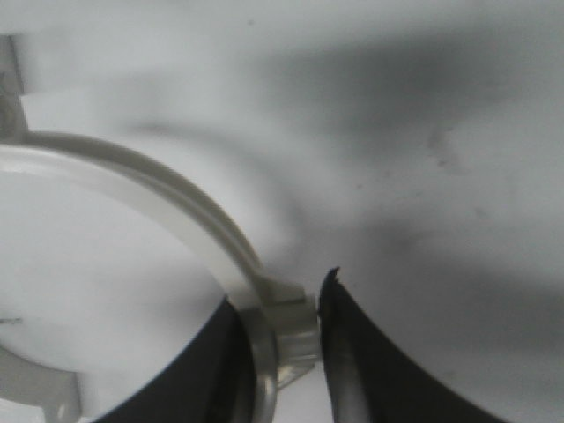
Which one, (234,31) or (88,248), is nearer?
(234,31)

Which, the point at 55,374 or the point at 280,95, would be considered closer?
the point at 280,95

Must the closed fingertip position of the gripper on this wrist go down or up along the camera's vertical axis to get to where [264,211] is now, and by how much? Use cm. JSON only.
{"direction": "up", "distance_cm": 2.8}

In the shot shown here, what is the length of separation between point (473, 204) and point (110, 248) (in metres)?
0.130

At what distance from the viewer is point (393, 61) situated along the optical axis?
138mm

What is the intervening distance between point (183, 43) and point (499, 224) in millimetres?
120

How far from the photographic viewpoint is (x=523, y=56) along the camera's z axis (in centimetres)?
13.3

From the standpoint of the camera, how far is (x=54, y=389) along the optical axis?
0.556 ft

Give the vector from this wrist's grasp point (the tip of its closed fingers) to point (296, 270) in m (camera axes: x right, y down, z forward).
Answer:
(0.003, -0.007, 0.039)

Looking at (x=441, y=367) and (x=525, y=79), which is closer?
(x=525, y=79)

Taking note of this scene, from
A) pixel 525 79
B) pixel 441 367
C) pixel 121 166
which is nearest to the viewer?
pixel 121 166

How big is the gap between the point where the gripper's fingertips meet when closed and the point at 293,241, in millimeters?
41

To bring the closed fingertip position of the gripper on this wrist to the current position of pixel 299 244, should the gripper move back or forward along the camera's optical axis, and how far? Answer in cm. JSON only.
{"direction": "forward", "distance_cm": 3.7}

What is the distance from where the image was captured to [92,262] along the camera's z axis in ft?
0.546

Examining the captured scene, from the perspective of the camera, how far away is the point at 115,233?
163 millimetres

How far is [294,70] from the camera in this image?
14.3 cm

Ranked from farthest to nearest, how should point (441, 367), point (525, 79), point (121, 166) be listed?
1. point (441, 367)
2. point (525, 79)
3. point (121, 166)

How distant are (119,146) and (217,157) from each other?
47 mm

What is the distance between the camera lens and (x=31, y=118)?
15.9cm

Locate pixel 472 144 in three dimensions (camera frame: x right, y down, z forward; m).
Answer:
(0.062, -0.018, 0.140)

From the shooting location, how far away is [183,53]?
14.7 cm

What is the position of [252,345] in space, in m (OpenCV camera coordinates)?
(-0.006, 0.033, 0.101)

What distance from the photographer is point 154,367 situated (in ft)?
0.557

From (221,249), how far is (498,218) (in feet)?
0.315

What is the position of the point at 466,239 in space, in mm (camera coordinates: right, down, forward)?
(62, 13, 145)

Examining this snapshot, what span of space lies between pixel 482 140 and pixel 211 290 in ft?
0.350
